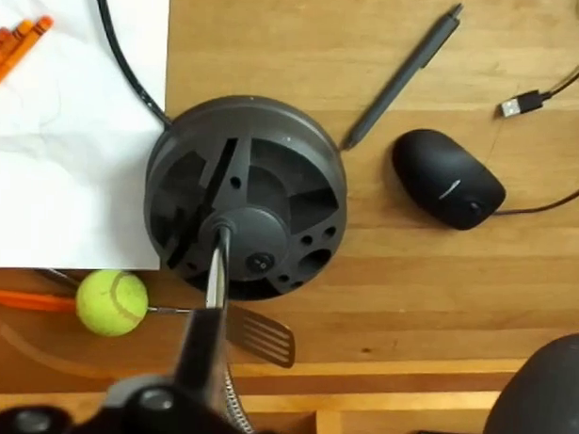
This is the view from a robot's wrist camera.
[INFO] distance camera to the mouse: 57.0 cm.
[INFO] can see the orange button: 0.
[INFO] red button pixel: Not visible.
